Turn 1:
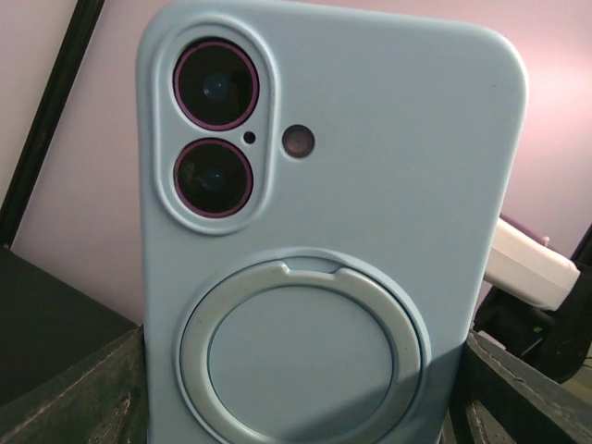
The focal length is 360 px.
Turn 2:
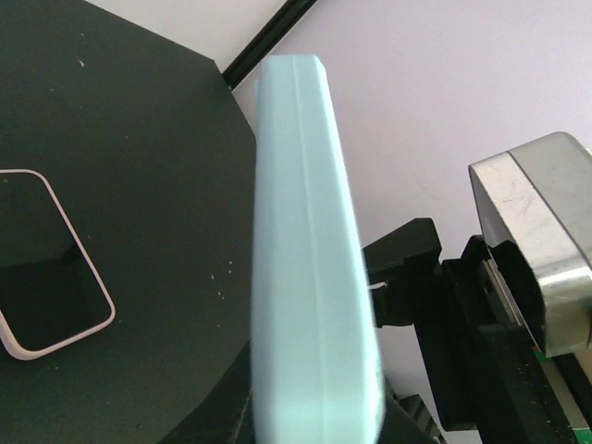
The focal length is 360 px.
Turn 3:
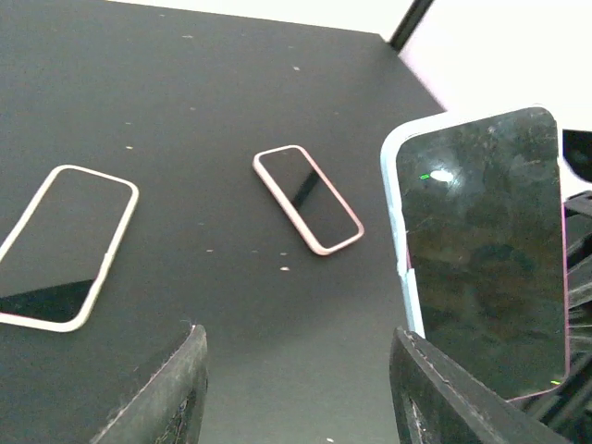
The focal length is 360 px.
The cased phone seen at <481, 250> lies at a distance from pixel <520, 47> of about 0.667 m.
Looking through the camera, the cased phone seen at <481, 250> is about 0.159 m away.
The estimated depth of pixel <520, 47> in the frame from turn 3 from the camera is 0.644 m.
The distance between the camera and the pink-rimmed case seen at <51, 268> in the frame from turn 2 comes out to 0.279 m.
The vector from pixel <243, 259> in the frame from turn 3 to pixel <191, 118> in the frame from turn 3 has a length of 0.204 m.
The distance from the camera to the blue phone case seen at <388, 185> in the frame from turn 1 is 0.077 m.
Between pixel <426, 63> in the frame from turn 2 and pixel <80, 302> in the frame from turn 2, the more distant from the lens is pixel <426, 63> in the frame from turn 2.
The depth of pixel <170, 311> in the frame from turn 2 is 0.351 m.
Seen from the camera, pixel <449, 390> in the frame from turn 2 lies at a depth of 0.151 m.
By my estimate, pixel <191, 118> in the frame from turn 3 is 0.453 m from the camera.
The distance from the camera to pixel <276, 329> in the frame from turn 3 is 0.342 m.
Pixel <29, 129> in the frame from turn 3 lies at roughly 0.361 m from the camera.
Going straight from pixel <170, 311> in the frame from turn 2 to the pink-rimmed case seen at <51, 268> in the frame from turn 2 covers 0.111 m.
